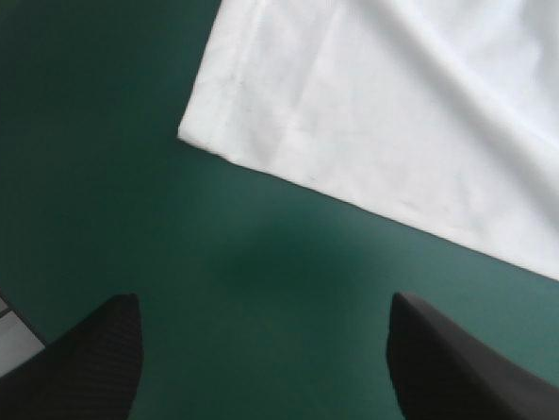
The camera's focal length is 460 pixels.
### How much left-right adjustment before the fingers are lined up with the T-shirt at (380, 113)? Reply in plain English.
Should be 2.3 inches to the right.

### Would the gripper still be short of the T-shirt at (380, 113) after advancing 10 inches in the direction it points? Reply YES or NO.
NO

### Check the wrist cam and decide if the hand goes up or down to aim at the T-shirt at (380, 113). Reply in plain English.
Up from the camera's view.

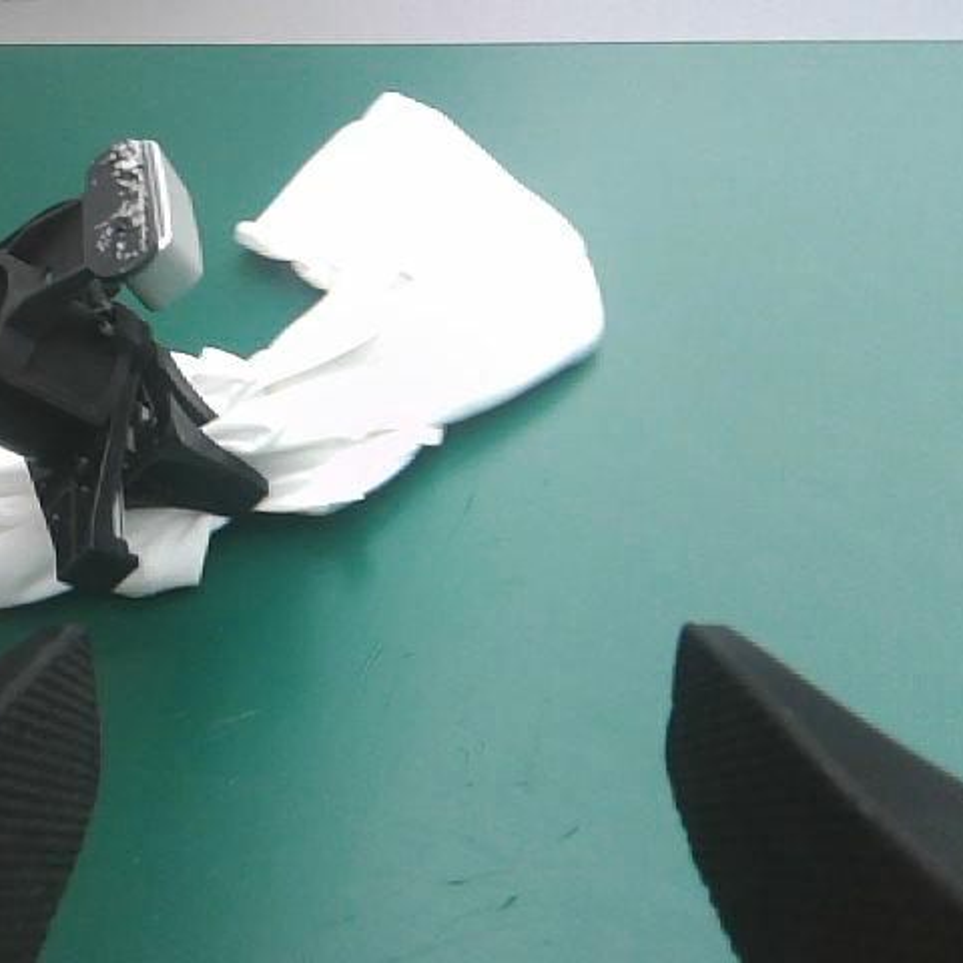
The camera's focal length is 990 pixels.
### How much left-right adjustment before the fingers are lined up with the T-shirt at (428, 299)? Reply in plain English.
Should be 1.2 inches to the right.

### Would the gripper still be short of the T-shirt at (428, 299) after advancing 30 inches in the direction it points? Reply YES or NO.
NO

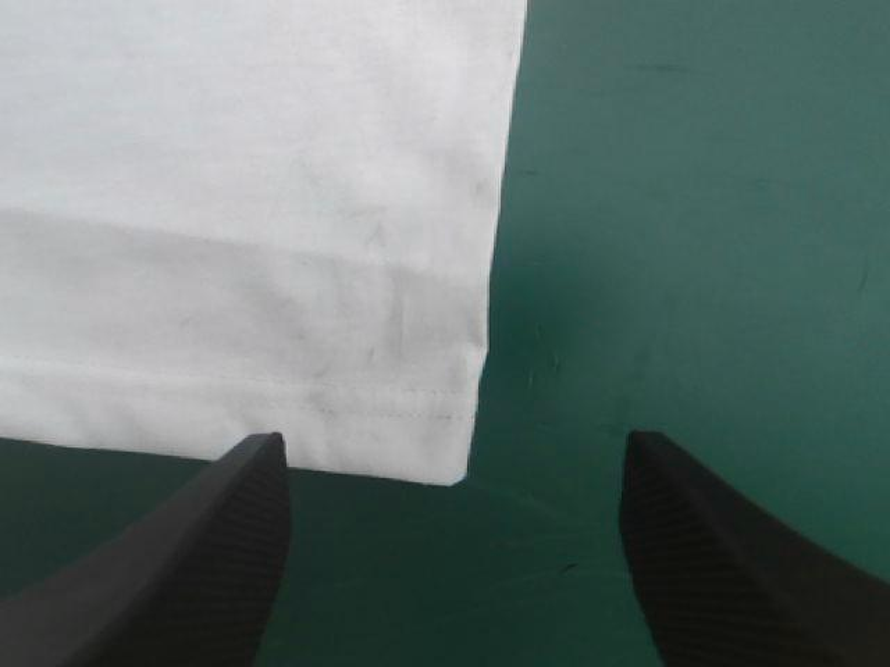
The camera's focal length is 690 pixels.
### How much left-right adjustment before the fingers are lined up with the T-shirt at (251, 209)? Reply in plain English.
Should be 1.8 inches to the left.

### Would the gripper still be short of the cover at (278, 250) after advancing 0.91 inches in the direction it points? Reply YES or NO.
YES

